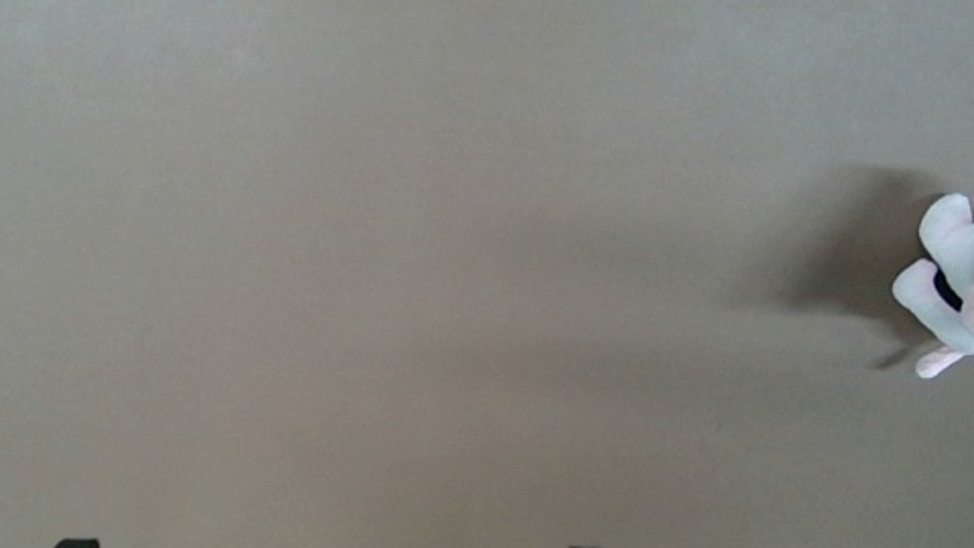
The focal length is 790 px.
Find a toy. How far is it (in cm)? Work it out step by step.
Pixel: (966, 291)
Endpoints: (959, 195), (959, 360)
Apparent size = 360 - 195 = 165 px
Real size: about 12.1 cm
Depth = focal length * real size / apparent size = 790 * 12.1 / 165 = 57.9 cm
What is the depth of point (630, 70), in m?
0.569
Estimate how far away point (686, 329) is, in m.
0.618
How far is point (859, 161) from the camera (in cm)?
58.5
